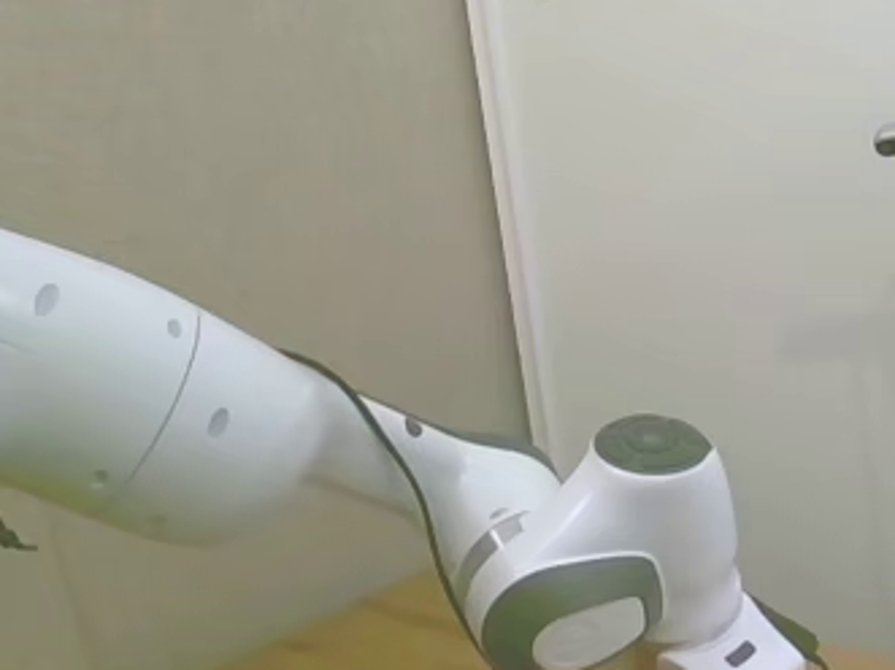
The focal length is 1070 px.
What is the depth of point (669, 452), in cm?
61.2
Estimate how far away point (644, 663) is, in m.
0.69
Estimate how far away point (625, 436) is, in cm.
62.7
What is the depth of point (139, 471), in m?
0.46
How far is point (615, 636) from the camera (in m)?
0.62
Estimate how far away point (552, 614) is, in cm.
59.3
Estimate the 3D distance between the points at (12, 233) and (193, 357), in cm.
8.6
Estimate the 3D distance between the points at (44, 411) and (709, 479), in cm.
34.6
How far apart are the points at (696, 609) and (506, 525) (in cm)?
12.9
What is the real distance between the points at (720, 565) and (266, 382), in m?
0.29
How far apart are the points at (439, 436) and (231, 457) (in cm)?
21.6
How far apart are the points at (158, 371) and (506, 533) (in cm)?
23.4
